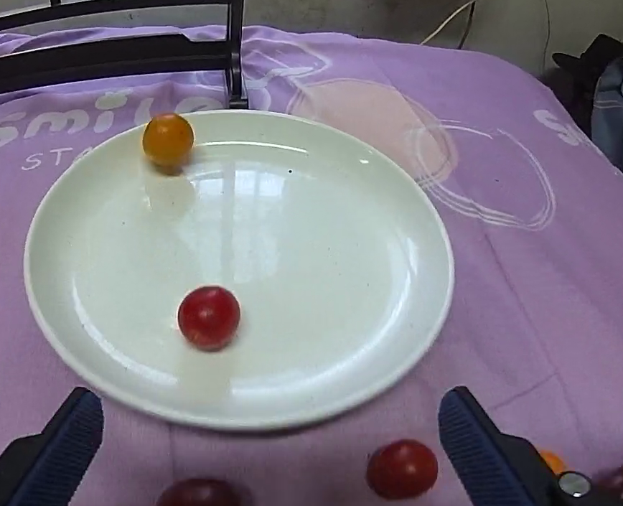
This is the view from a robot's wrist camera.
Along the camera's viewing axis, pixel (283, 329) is 24.2 cm out.
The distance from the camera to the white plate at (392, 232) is 30.0 cm.
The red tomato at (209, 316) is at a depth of 20.9 cm.
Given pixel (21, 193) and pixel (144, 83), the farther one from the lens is pixel (144, 83).
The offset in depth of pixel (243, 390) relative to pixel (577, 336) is -6.2 cm.
